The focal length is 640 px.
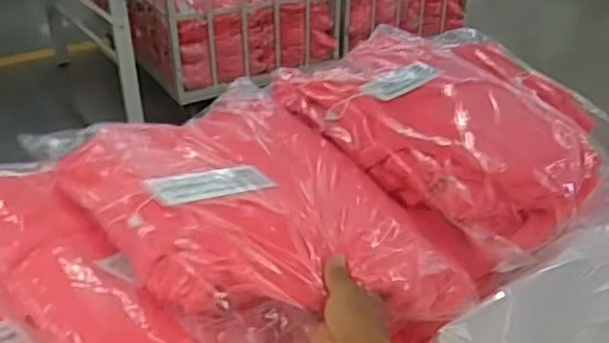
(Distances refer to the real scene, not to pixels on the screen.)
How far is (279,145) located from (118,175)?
17.8cm

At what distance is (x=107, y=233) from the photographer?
0.59m

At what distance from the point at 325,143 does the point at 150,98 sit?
1928 mm

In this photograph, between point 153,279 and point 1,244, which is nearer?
point 153,279

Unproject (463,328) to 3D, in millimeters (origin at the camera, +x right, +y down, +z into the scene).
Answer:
(163, 161, 641)

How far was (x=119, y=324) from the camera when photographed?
20.26 inches

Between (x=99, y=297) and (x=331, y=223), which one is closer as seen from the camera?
(x=99, y=297)

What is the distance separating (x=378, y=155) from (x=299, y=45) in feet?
6.09

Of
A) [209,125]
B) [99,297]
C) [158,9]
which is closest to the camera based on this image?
[99,297]

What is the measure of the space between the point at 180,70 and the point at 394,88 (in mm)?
1667

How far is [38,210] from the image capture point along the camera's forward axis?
67.4 cm

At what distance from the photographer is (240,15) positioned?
7.697 feet

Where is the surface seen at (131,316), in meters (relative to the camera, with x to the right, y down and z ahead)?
(-0.136, 0.116, 0.521)

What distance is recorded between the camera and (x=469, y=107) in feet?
2.56

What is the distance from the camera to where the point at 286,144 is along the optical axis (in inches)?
28.00

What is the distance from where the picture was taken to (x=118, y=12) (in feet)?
7.29

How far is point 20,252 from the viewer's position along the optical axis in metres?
0.60

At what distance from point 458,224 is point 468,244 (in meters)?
0.03

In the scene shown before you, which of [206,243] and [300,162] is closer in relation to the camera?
[206,243]

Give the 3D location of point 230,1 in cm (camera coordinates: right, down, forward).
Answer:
(-25.2, -59.6, 232.9)

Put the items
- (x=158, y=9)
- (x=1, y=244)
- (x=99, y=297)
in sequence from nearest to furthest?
(x=99, y=297) < (x=1, y=244) < (x=158, y=9)

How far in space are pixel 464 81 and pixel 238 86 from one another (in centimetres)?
28.3

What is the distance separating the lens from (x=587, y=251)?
2.421 feet
